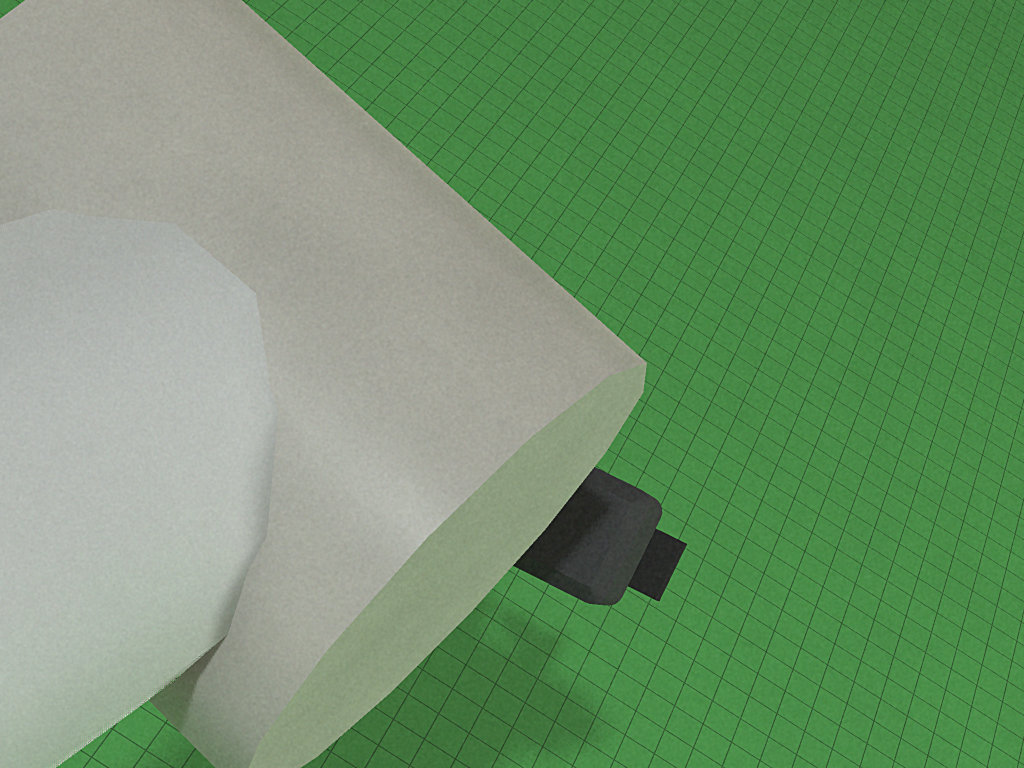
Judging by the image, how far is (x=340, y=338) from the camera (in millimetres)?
269

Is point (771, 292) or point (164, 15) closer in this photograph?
point (164, 15)

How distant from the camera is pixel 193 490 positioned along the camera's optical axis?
24.8 cm

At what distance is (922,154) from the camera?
1.398m

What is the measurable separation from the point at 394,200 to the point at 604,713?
2.187 feet

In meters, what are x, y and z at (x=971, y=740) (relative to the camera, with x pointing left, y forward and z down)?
(-0.251, 1.017, 0.195)

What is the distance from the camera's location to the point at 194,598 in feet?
0.825

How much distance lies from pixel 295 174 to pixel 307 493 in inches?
2.01

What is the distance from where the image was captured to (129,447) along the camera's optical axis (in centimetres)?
23.9

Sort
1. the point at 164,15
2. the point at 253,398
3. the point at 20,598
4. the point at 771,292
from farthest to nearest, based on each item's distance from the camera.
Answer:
1. the point at 771,292
2. the point at 164,15
3. the point at 253,398
4. the point at 20,598

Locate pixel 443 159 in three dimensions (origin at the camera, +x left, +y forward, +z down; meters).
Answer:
(0.043, 1.155, -0.139)

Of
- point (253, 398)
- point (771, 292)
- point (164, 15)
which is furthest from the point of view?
point (771, 292)

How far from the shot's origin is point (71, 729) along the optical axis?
237mm

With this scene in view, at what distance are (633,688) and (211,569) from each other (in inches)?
27.88

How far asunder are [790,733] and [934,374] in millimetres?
345

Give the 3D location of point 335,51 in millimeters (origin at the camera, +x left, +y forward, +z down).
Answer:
(112, 1180, -211)

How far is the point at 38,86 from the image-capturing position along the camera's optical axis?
0.279 metres

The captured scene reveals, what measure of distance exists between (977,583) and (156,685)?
0.913m

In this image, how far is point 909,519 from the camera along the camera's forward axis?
43.96 inches

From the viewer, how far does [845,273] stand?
1.255m

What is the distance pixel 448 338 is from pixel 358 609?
4.2 centimetres

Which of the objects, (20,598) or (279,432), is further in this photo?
(279,432)

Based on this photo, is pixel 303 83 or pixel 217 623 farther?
pixel 303 83
